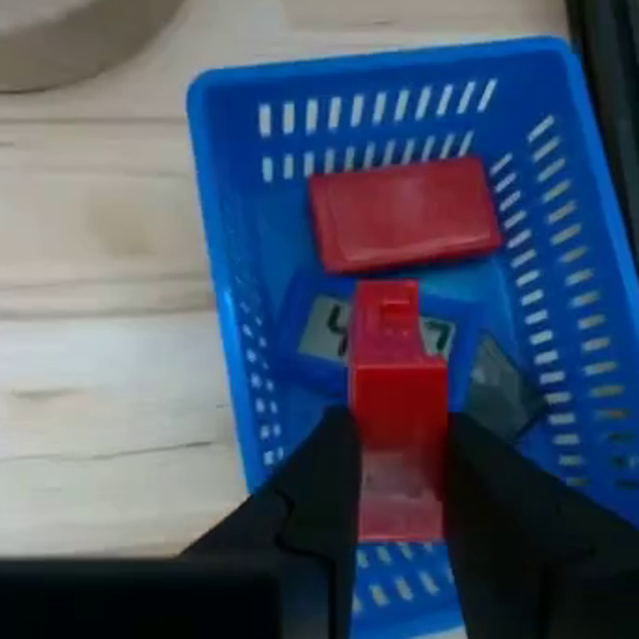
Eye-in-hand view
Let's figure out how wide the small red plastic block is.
1.4 centimeters.
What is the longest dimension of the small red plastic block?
4.7 centimeters.
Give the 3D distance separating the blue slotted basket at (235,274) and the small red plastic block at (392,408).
8.8 centimeters.
